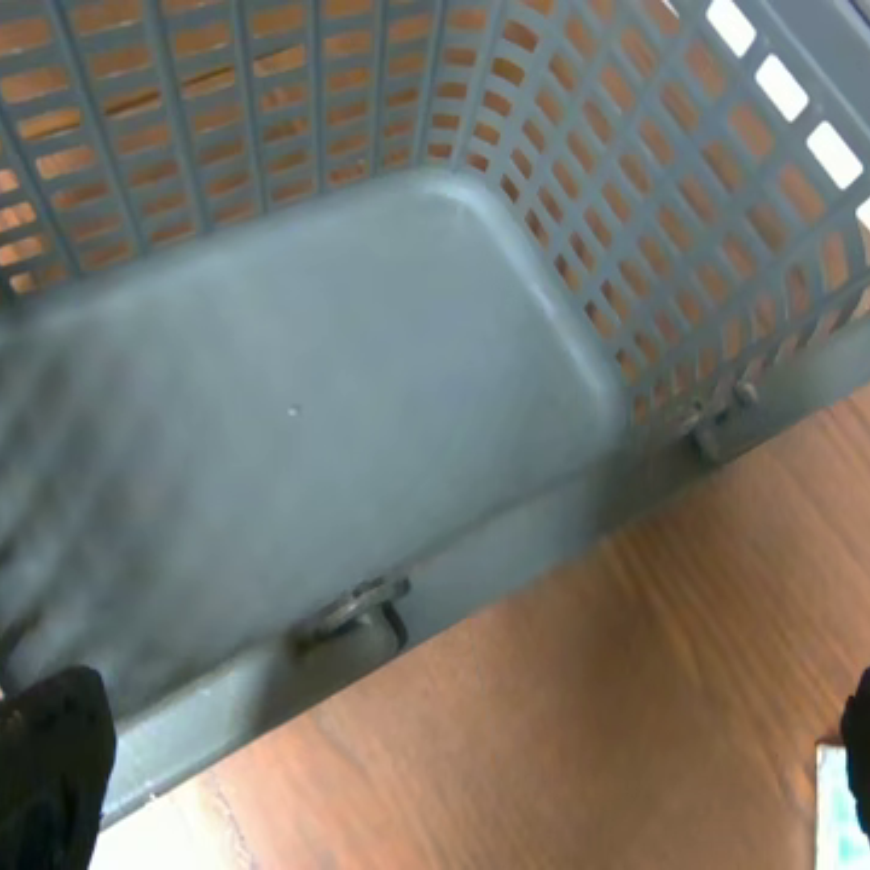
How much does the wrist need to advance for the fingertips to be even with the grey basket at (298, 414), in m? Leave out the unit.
0.336
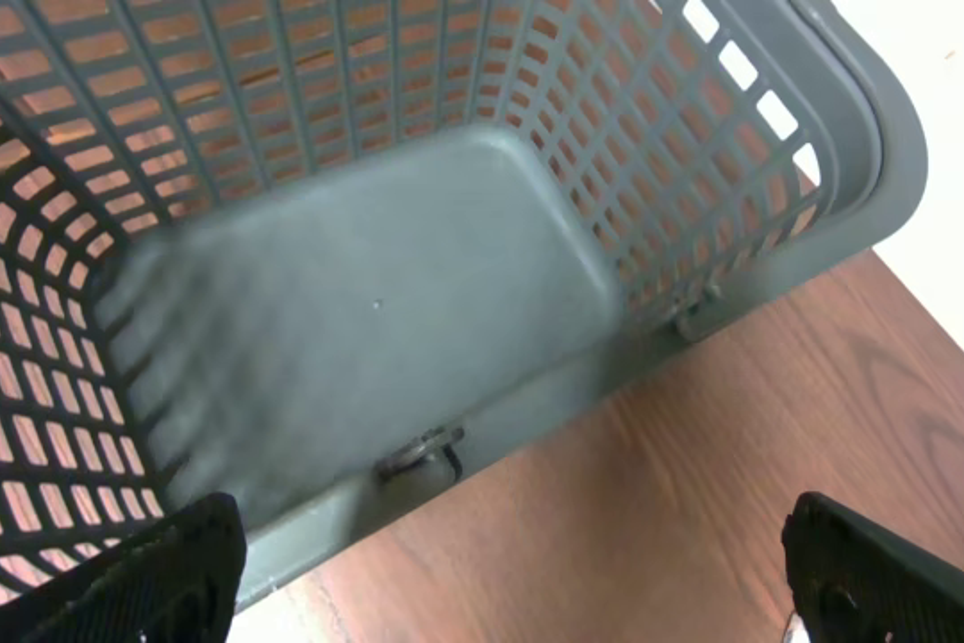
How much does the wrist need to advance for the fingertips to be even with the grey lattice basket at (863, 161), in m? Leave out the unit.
0.180
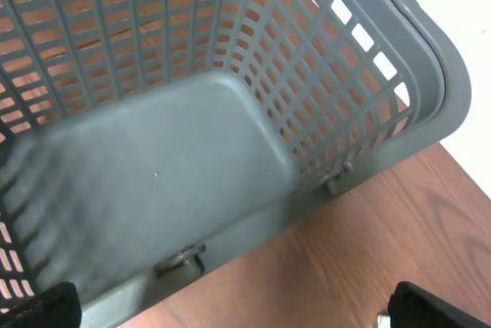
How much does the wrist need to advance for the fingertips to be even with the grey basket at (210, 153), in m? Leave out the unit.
0.372
